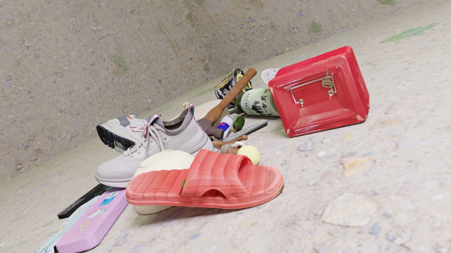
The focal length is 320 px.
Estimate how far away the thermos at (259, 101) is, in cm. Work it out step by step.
Opposite edges: (234, 108), (277, 110)
Actual span across the view ~ 12.0 cm
Span in pixels = sqrt((277 - 234)**2 + (110 - 108)**2) = 43 px
Distance = focal length * actual span / span in pixels = 320 * 12.0 / 43 = 89.3 cm
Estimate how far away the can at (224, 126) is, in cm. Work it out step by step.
Opposite edges: (233, 120), (221, 139)
Actual span across the view ~ 6.0 cm
Span in pixels = sqrt((233 - 221)**2 + (139 - 120)**2) = 22 px
Distance = focal length * actual span / span in pixels = 320 * 6.0 / 22 = 87.3 cm
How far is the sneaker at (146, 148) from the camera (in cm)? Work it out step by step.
Opposite edges: (95, 177), (204, 131)
Actual span across the view ~ 25.8 cm
Span in pixels = sqrt((204 - 95)**2 + (177 - 131)**2) = 118 px
Distance = focal length * actual span / span in pixels = 320 * 25.8 / 118 = 70.0 cm
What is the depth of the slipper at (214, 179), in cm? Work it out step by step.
Opposite edges: (132, 178), (283, 185)
Actual span across the view ~ 22.6 cm
Span in pixels = sqrt((283 - 132)**2 + (185 - 178)**2) = 151 px
Distance = focal length * actual span / span in pixels = 320 * 22.6 / 151 = 47.9 cm
